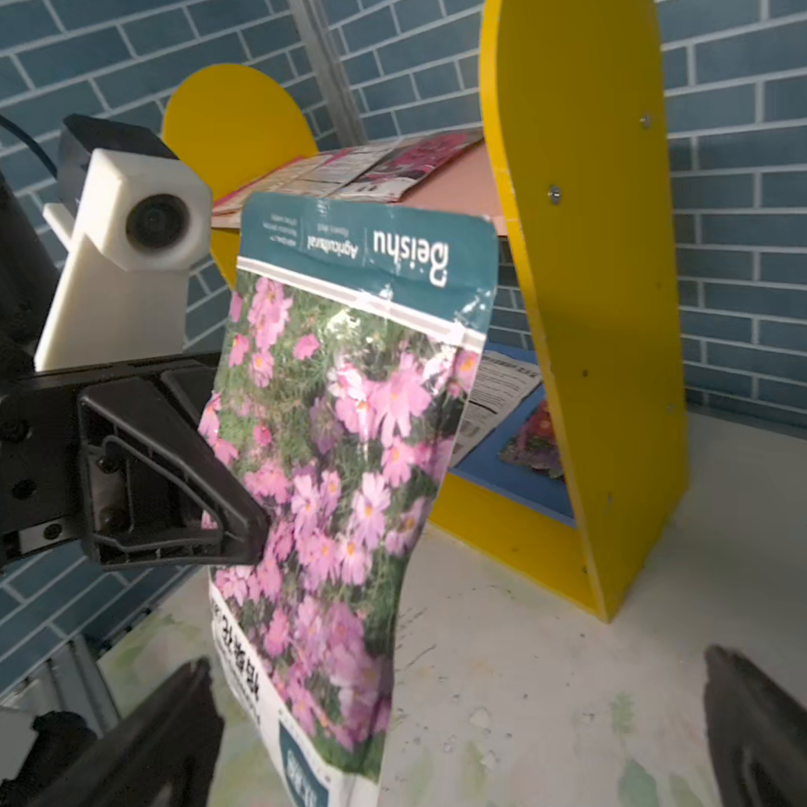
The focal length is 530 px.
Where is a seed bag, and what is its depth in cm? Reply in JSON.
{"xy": [363, 295], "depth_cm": 14.7}
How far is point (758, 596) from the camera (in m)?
0.51
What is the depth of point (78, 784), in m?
0.07
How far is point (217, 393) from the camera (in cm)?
18.3
